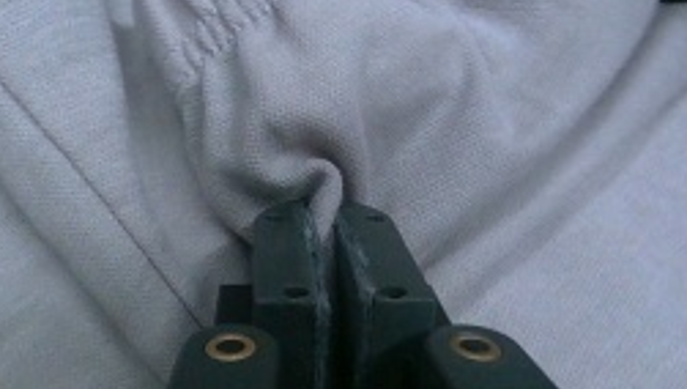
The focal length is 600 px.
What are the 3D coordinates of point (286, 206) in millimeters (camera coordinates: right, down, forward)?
(-10, 2, 103)

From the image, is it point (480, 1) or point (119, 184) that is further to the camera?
point (480, 1)

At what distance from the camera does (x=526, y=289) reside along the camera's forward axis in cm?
12.8

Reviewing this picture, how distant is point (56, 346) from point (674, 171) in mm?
153

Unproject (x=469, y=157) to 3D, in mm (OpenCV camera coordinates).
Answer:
(24, -7, 123)

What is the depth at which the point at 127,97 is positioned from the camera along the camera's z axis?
0.119 metres

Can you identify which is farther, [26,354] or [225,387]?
[26,354]

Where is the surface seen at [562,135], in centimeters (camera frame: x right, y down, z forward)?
(4.9, -1.3, 14.3)

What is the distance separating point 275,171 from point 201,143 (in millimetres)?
15

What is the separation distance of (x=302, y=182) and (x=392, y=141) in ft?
0.075

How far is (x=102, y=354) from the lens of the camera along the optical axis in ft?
0.314

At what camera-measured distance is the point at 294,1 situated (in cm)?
12.1

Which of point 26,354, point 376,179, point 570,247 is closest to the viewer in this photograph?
point 26,354

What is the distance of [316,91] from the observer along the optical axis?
107mm

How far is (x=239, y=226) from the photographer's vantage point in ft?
0.335

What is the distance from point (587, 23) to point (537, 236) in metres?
0.061

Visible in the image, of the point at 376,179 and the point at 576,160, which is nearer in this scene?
the point at 376,179

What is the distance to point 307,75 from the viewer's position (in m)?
0.109

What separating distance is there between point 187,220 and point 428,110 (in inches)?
2.08

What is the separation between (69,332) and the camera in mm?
95

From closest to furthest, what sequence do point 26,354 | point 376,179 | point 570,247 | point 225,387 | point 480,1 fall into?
point 225,387
point 26,354
point 376,179
point 570,247
point 480,1

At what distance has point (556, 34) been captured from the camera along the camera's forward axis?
0.158 meters

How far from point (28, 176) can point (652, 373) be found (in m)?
0.122
